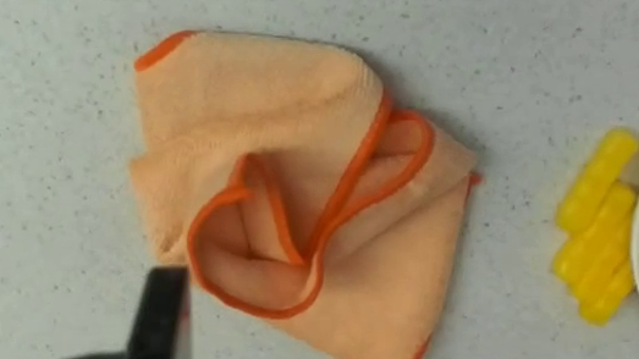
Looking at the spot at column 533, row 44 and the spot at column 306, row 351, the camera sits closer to the spot at column 533, row 44.
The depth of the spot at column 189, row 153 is 39.5cm.
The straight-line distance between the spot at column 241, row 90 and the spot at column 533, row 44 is 12.9cm.
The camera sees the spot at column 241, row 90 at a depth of 39.5cm.
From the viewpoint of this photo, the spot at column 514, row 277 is 45.1cm away.
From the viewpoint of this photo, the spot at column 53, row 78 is 40.3cm away.
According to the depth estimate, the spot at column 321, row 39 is 39.6cm from the camera.
